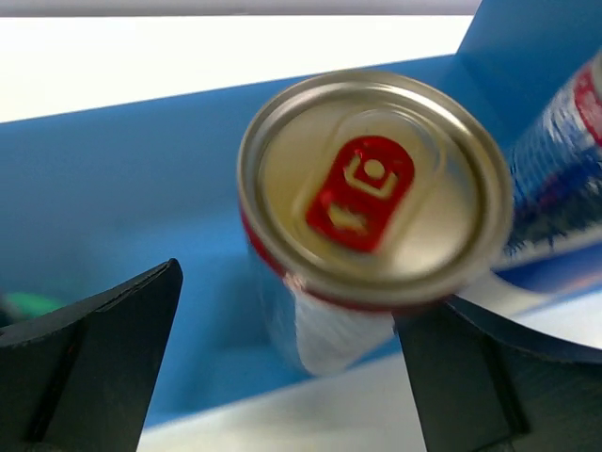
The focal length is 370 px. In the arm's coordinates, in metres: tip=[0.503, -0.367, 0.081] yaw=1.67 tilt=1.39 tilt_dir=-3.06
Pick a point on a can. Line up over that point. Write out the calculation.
Can: pixel (374, 188)
Going straight down, the gripper lands at: (285, 272)
Error right in the image ≈ 0.011 m
Error up in the image ≈ -0.018 m, ignoring height (the point only appears above the landing spot because of the viewpoint)
Image right, in the arm's axes = (cos(yaw), sin(yaw)) = (cos(1.67), sin(1.67)) = (-0.099, 0.995)
Image up, in the arm's axes = (-sin(yaw), cos(yaw)) = (-0.995, -0.099)
Move = error right × image right + error up × image up = 0.011 × (-0.099, 0.995) + (-0.018) × (-0.995, -0.099) = (0.017, 0.013) m
Target = tip + move = (0.503, -0.367) + (0.017, 0.013) = (0.520, -0.354) m
Length of the move = √(0.017² + 0.013²) = 0.021 m
Lined up already (within 0.02 m)? 0.021 ≥ 0.02, so no
